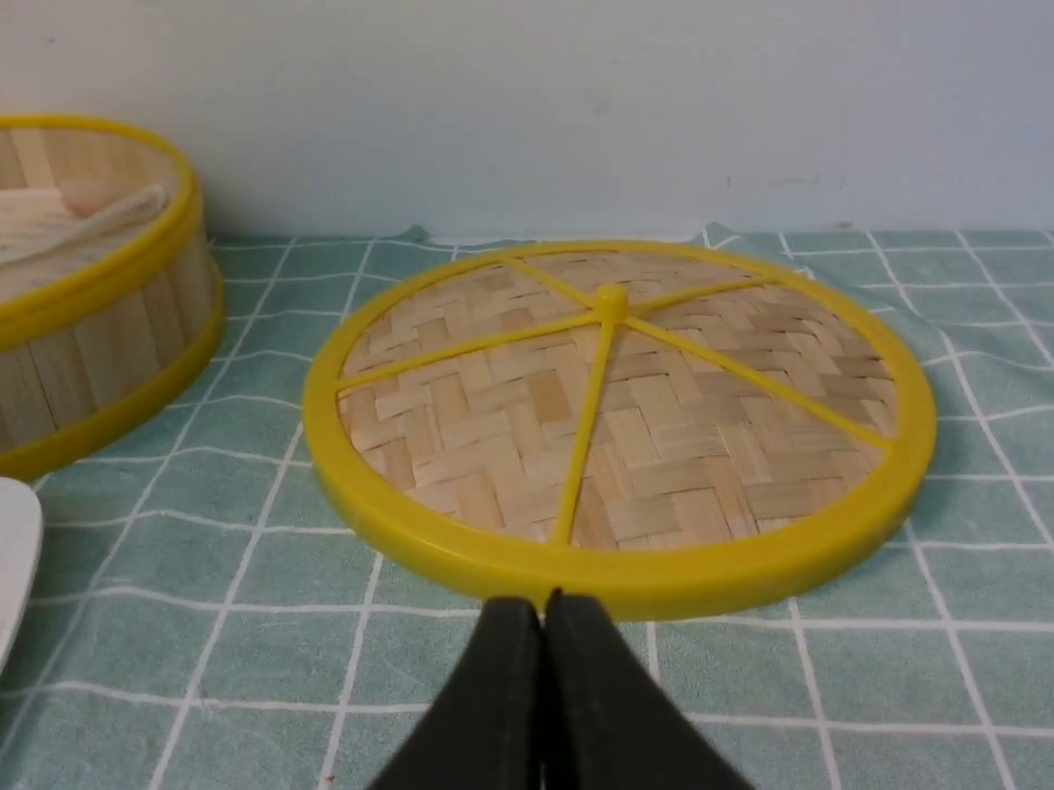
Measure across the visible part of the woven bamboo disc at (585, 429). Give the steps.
Actual size ≈ 24.0 cm
Opposite edges: (307, 429), (933, 429)
Size in the image = 933 − 307 = 626 px
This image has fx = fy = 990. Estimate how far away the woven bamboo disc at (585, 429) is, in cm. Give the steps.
Distance from the camera = focal length × actual size ÷ size in the image = 990 × 24.0 ÷ 626 = 38.0 cm
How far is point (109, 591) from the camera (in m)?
0.346
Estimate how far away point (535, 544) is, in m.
0.329
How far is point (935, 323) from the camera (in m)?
0.487
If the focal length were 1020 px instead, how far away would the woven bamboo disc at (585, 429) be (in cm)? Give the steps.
Distance from the camera = focal length × actual size ÷ size in the image = 1020 × 24.0 ÷ 626 = 39.1 cm
